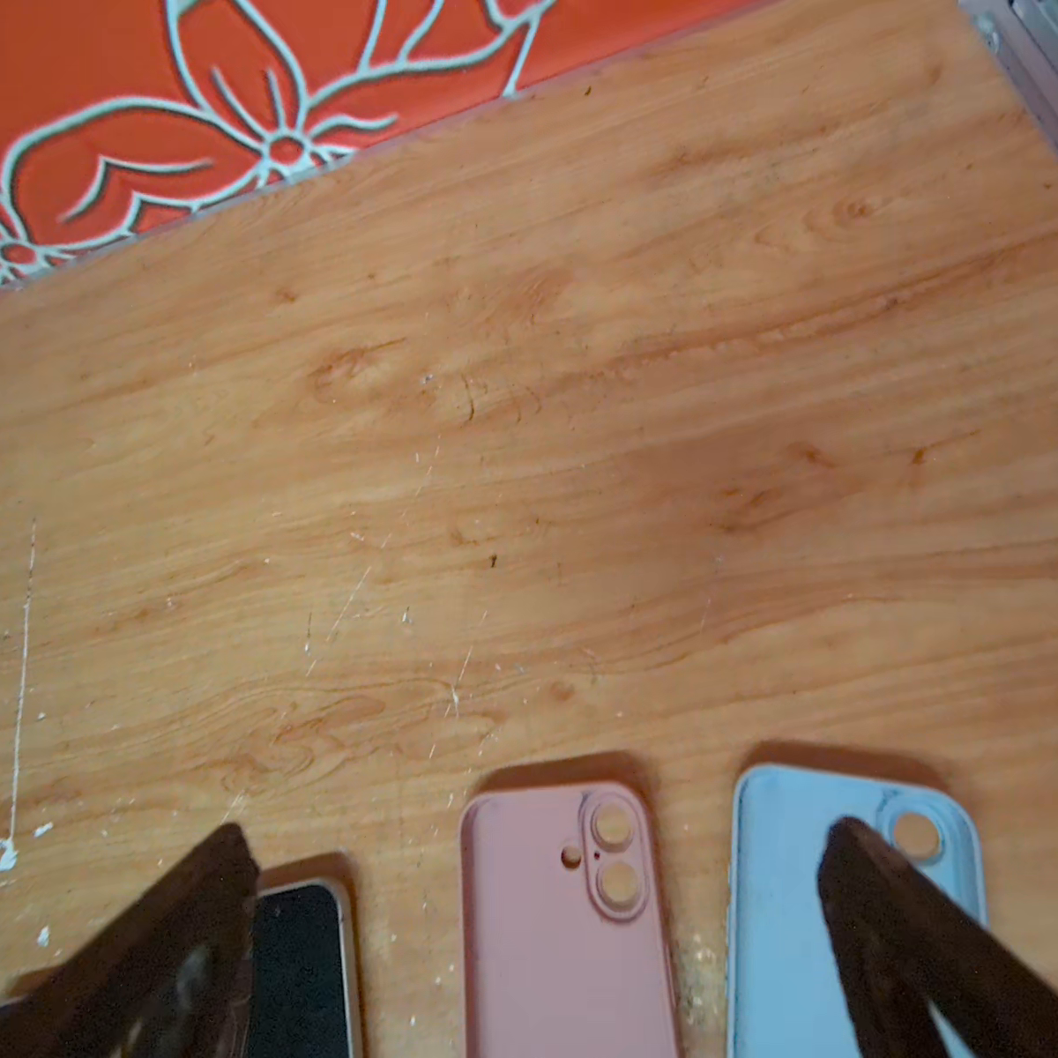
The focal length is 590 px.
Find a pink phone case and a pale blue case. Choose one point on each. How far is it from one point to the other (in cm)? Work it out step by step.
Pink phone case: pixel (568, 964), depth ≈ 21.0 cm
Pale blue case: pixel (791, 1019), depth ≈ 19.0 cm
Offset in the image plane ≈ 7.1 cm
Depth offset = 21.0 - 19.0 = 2.0 cm
Distance = sqrt(offset in the image plane^2 + depth offset^2) = sqrt(7.1^2 + 2.0^2) = 7.4 cm
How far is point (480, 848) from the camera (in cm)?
23.0
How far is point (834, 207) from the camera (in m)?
0.289
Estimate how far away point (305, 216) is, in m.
0.384
